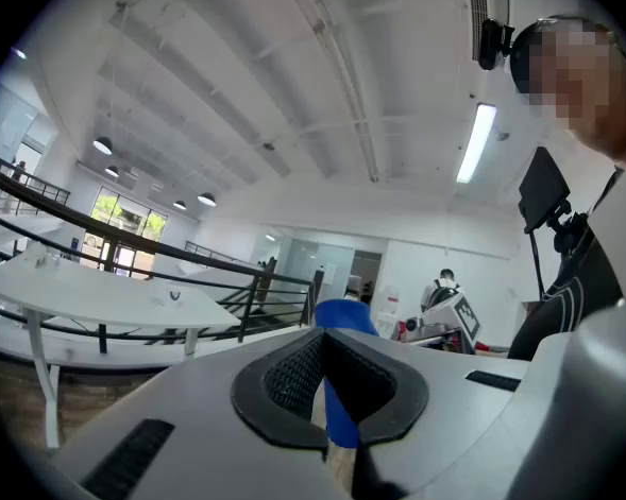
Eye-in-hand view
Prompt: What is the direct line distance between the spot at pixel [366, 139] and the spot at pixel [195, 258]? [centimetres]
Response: Best guess: 335.4cm.

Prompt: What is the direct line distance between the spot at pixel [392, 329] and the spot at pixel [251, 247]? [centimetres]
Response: Best guess: 474.1cm.

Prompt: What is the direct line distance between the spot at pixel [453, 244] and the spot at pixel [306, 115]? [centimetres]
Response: Best guess: 403.8cm.

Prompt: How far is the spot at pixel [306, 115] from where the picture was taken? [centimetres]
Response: 282.8cm from the camera.

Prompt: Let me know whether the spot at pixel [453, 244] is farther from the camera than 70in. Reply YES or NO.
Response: YES.

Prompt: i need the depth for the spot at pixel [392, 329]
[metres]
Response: Maybe 2.465m.

